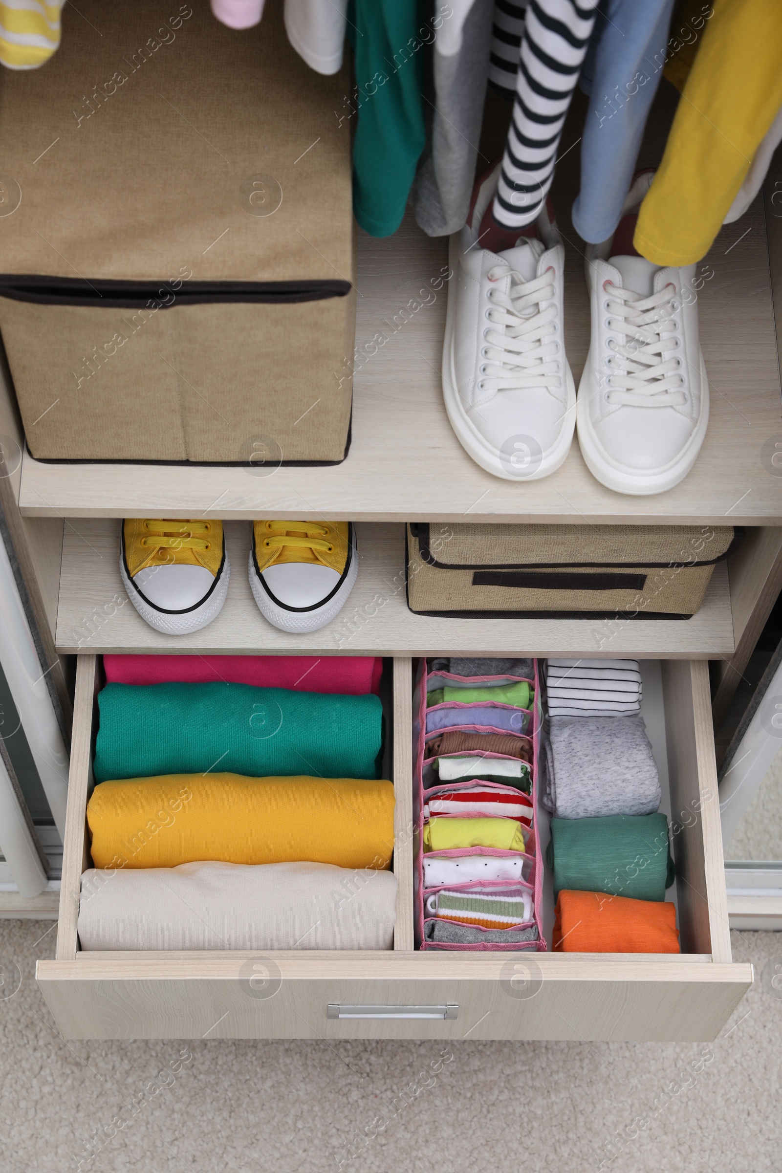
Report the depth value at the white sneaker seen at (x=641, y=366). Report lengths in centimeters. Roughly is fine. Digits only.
131

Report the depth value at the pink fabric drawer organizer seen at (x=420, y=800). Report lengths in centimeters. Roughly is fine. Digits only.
151

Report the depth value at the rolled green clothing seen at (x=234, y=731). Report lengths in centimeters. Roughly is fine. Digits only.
150

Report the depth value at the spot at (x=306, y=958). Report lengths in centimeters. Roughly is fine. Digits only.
138

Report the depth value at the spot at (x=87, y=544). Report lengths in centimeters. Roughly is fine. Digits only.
148

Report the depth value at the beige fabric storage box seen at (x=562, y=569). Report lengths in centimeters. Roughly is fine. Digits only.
141

